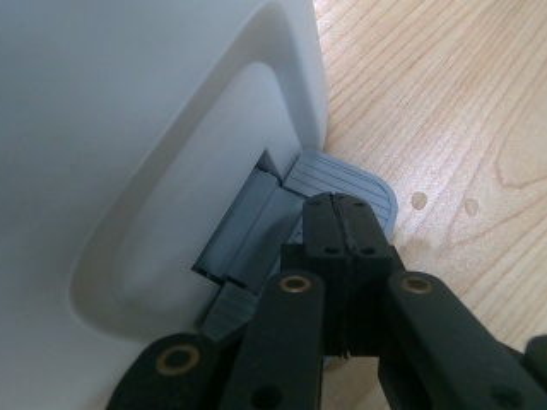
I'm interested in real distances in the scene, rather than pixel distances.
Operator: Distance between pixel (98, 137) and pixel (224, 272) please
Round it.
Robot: roughly 6 cm
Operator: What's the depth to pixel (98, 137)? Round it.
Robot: roughly 5 cm
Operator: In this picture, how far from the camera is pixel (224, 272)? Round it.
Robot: roughly 10 cm
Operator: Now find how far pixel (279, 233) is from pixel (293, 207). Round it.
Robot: roughly 1 cm
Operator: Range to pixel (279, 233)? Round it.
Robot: roughly 10 cm
